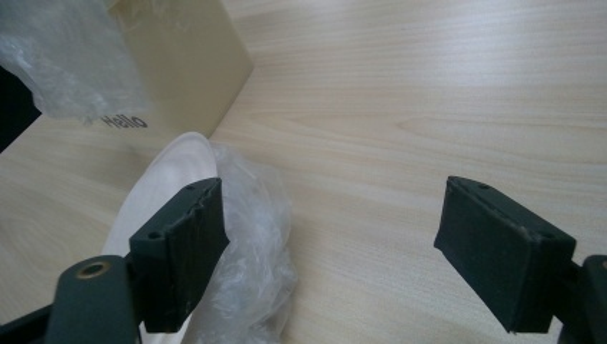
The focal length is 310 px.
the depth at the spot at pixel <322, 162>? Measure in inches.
9.3 inches
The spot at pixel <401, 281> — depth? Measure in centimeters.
16.6 centimeters
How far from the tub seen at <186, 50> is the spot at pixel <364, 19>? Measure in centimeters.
18.4 centimeters
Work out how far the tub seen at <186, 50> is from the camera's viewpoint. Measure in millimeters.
276 millimeters
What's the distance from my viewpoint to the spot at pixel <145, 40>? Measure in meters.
0.243 meters
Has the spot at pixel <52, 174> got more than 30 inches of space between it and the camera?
No
